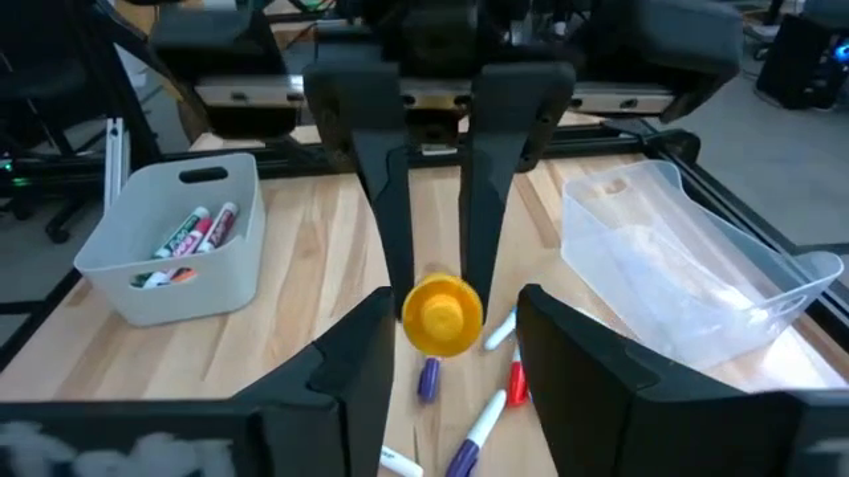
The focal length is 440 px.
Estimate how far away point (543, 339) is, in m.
0.091
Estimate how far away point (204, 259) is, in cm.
37.8
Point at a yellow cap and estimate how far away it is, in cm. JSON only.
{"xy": [443, 310], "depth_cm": 9.4}
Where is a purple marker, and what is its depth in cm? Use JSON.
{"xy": [464, 459], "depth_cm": 29.2}
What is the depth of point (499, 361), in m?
0.363
